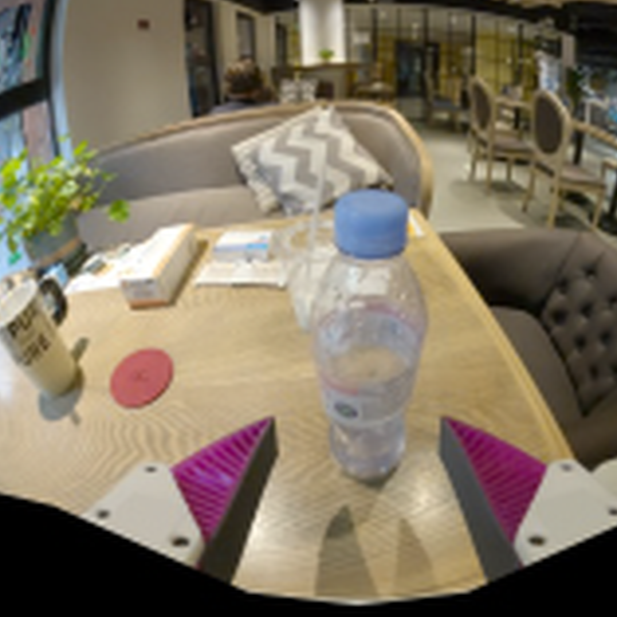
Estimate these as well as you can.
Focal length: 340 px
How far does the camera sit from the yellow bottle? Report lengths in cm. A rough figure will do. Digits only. Not in this picture
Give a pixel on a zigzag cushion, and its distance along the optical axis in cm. (308, 159), 117 centimeters
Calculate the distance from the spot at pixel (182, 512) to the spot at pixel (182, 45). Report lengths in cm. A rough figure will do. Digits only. 388
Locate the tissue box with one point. (163, 261)
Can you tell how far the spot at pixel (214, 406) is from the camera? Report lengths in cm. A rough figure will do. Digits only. 33
